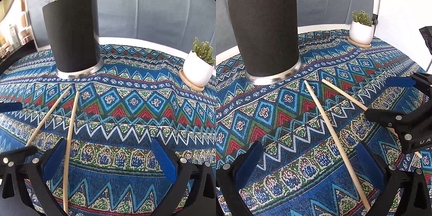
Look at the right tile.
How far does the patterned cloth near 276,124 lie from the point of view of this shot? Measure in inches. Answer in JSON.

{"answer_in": 4.9}

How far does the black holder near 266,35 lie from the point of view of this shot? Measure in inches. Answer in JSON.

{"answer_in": 4.4}

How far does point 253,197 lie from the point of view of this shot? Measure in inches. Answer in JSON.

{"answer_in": 2.7}

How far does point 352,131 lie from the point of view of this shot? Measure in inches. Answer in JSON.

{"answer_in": 5.1}

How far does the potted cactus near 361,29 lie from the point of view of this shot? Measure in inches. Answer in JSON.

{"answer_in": 10.4}

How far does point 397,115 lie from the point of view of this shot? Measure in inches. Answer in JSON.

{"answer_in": 3.9}

